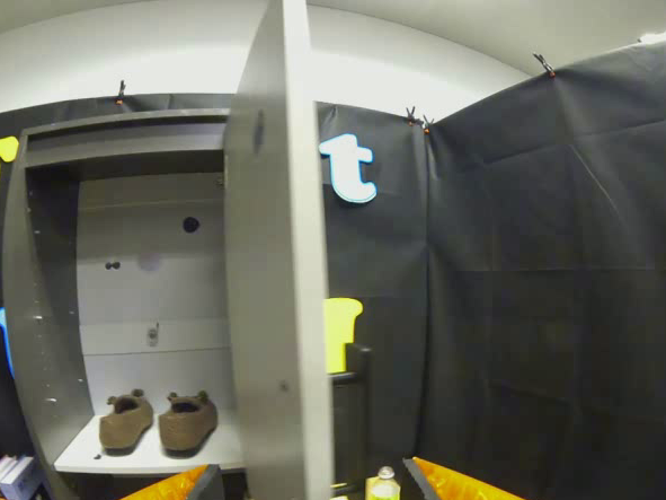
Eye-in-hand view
What distance separates the shoes located at <189, 427> from the camera?
[1] 63.6 in
[2] 115.6 in
[3] 19.3 in
[4] 35.0 in
Answer:
3
Depth estimate for the shoe cabinet located at <44, 343>, please.
[1] 18.3 in
[2] 35.5 in
[3] 9.4 in
[4] 4.9 in
Answer:
1
Distance between the shoe cabinet located at <44, 343> and point <567, 88> please
[1] 51.9 in
[2] 109.5 in
Answer:
1
